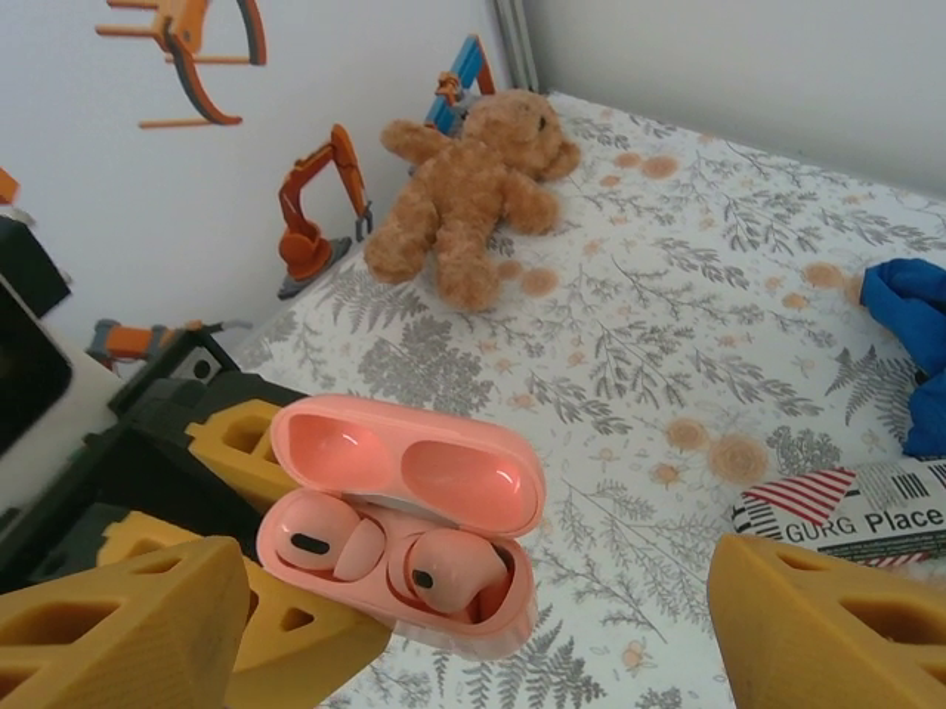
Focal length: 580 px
If this photo were mirrored by mistake, on which side of the lid would the earbud at pixel column 322, row 535 appear, right or left? -> right
An arm moving in from the image's left side grabs the first object it reaches horizontally. Which is it, the earbud at pixel column 322, row 535 or the lid? -> the earbud
